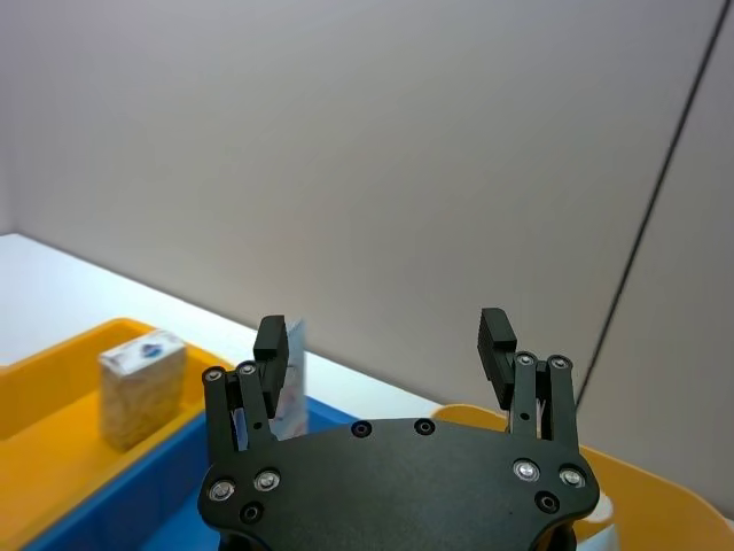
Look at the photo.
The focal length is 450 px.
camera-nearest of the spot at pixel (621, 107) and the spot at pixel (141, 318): The spot at pixel (621, 107).
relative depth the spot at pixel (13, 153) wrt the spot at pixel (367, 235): 23.7 cm.
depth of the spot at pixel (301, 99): 44.2 cm.
